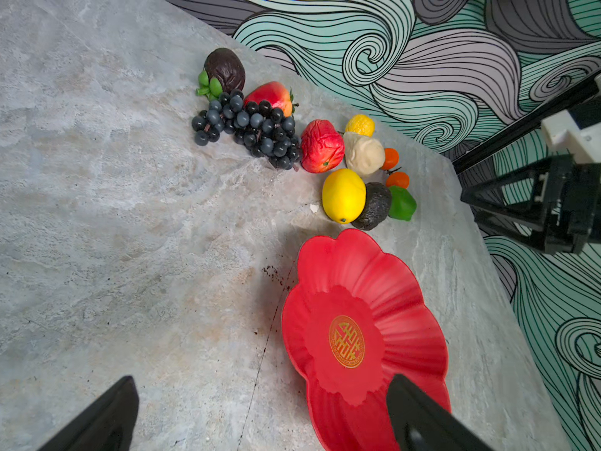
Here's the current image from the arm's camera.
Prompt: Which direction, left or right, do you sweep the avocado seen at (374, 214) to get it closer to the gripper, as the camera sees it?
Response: left

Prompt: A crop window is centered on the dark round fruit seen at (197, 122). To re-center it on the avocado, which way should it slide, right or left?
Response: right

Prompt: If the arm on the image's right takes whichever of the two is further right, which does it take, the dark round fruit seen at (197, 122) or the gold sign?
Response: the gold sign

